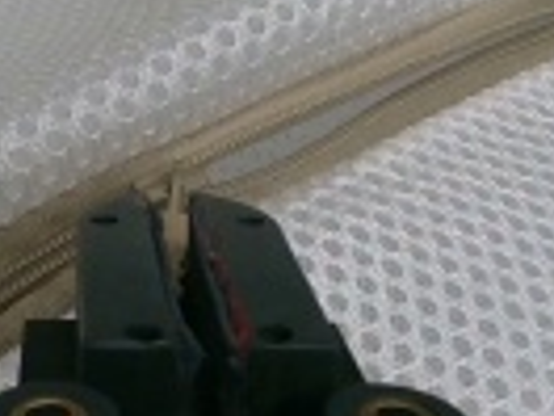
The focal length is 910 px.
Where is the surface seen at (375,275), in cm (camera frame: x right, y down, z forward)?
(1.6, 1.2, 16.4)

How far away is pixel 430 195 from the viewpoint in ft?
0.589

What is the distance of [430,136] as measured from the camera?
0.188 m

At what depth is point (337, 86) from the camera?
0.174 m

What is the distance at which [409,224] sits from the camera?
0.174m

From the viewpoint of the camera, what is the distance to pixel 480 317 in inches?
6.59

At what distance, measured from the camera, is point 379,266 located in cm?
16.6

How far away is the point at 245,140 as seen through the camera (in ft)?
0.534

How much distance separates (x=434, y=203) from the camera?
7.05 inches

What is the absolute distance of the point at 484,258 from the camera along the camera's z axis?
0.577ft
